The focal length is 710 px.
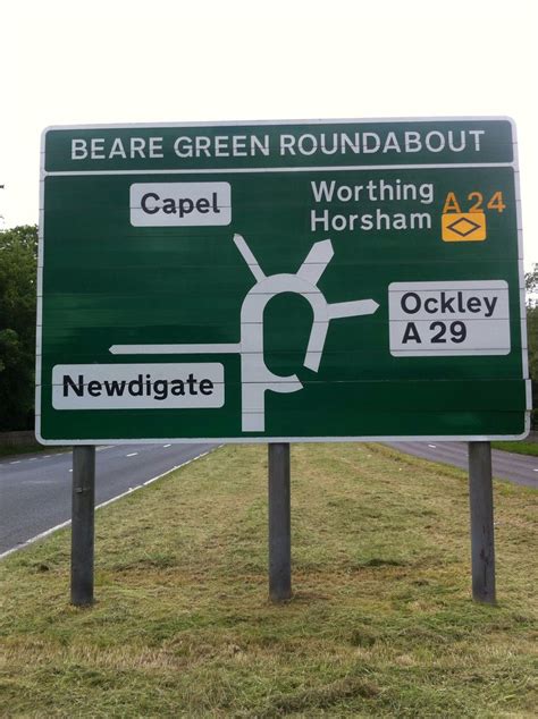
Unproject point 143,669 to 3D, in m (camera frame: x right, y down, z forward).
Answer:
(-0.71, 1.76, 4.04)

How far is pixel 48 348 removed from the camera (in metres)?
5.59

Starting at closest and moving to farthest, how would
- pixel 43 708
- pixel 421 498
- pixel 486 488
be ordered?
pixel 43 708, pixel 486 488, pixel 421 498

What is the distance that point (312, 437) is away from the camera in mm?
5551

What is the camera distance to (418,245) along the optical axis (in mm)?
5641

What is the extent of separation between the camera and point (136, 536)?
788 cm

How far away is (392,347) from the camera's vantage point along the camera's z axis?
5.58 meters

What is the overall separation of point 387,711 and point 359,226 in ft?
11.6

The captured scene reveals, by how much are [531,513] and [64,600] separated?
6.41 metres

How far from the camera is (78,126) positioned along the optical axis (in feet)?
18.8

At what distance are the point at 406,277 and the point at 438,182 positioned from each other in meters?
0.80

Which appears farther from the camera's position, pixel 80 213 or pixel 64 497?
pixel 64 497

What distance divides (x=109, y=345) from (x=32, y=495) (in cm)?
1028

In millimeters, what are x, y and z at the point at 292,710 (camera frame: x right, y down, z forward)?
(116, 1758, 3562)

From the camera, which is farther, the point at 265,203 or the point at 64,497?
the point at 64,497

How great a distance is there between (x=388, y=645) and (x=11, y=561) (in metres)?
4.14

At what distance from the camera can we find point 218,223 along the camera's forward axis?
5.68 meters

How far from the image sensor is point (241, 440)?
18.4ft

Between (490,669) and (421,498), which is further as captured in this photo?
(421,498)

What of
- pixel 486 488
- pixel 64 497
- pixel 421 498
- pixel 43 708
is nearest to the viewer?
pixel 43 708

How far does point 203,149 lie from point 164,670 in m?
3.83

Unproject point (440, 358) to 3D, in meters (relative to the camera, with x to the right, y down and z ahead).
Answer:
(1.35, 0.00, 5.57)

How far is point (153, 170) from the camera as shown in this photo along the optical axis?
5695 mm
